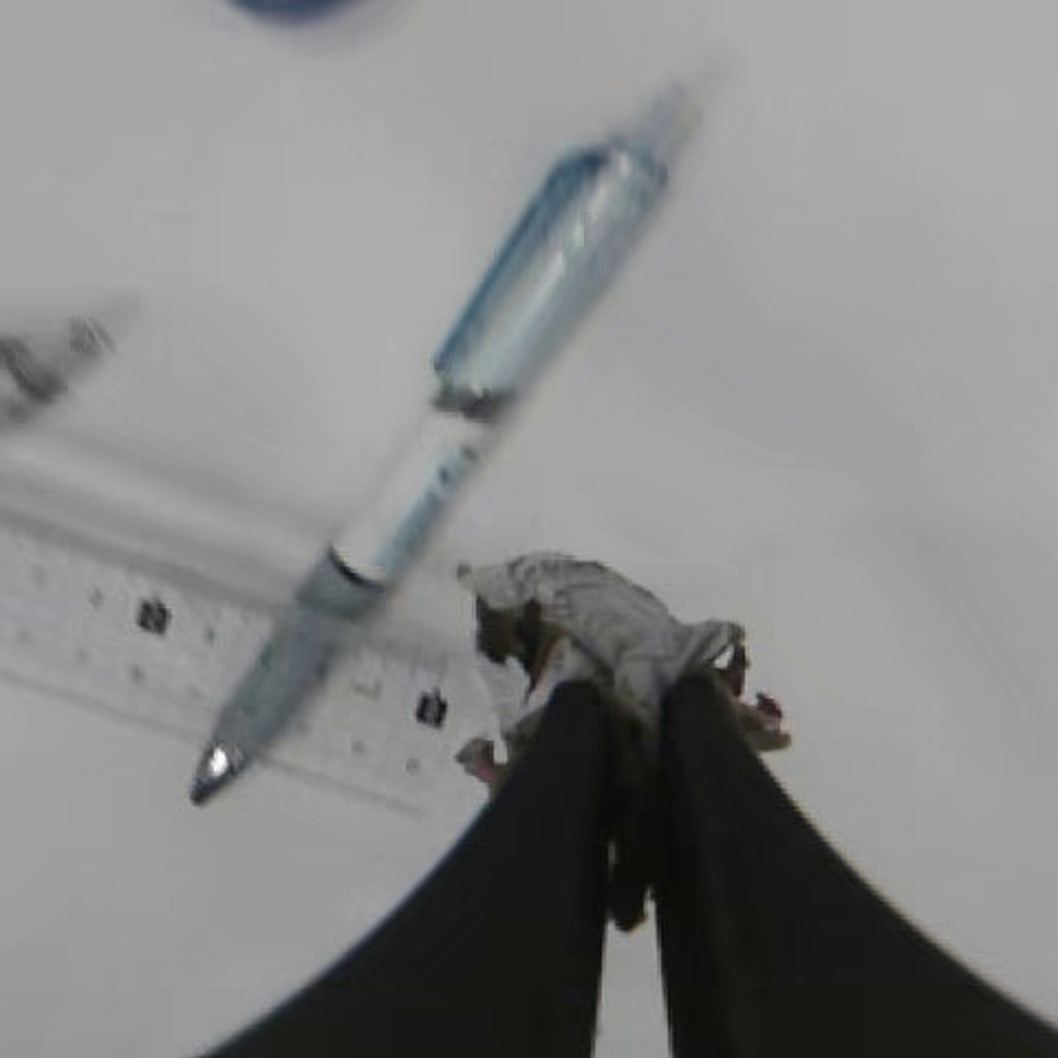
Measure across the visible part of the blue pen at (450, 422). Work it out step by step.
Physical span ≈ 15.5 cm
Edges: (196, 804), (673, 89)
Span in the image = √((673 - 196)² + (804 - 89)²) = 860 px
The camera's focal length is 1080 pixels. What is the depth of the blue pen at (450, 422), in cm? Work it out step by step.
Distance from the camera = focal length · physical span / span in the image = 1080 · 15.5 / 860 = 19.5 cm
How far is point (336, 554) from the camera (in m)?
0.19
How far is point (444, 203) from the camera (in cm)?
18.3
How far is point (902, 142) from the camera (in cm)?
17.9
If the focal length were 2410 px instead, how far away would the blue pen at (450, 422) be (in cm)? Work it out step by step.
Distance from the camera = focal length · physical span / span in the image = 2410 · 15.5 / 860 = 43.4 cm
